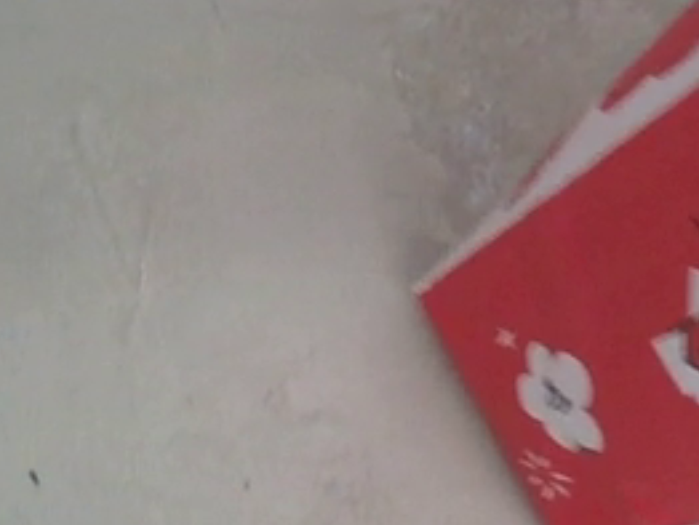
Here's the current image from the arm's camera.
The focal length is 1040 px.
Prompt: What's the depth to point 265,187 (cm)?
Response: The distance from the camera to point 265,187 is 38.2 cm.

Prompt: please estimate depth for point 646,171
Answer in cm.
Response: Seen from the camera, point 646,171 lies at a depth of 25.1 cm.

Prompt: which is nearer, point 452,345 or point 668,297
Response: Of the two, point 452,345 and point 668,297, the one nearest the camera is point 668,297.

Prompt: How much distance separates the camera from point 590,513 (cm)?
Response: The distance from the camera to point 590,513 is 32.5 cm.

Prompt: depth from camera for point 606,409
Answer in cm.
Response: Along the camera's viewing axis, point 606,409 is 29.6 cm out.

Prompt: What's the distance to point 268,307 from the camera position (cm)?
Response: Measured from the camera, point 268,307 is 36.5 cm away.

